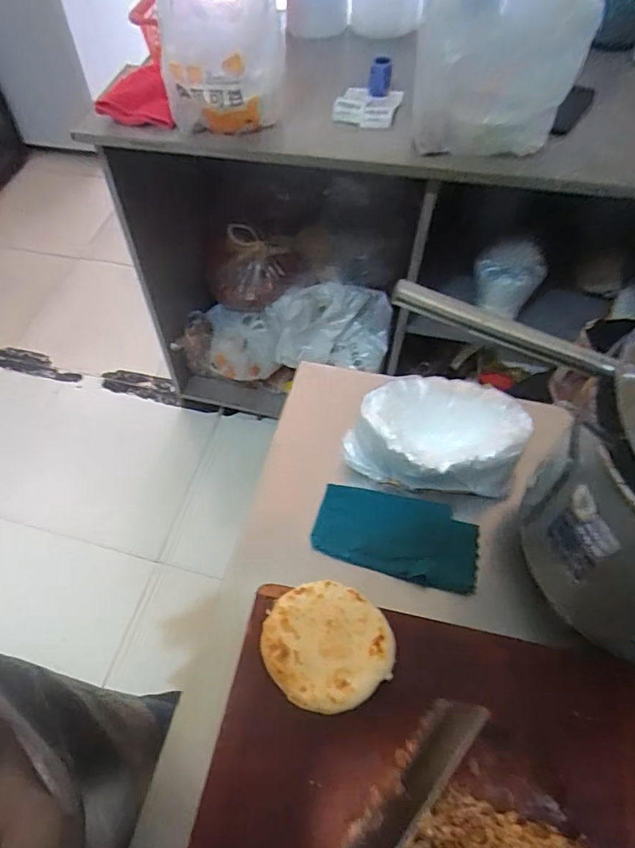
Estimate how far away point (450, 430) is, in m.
0.552
